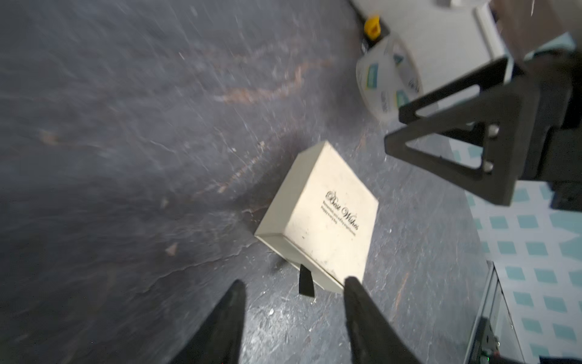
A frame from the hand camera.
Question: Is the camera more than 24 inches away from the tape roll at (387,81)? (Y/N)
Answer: N

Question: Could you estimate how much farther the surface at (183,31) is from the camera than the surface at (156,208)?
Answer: Looks like 1.3 inches.

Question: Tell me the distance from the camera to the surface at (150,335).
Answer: 3.9 inches.

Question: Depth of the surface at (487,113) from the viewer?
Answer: Looks like 4.9 inches.

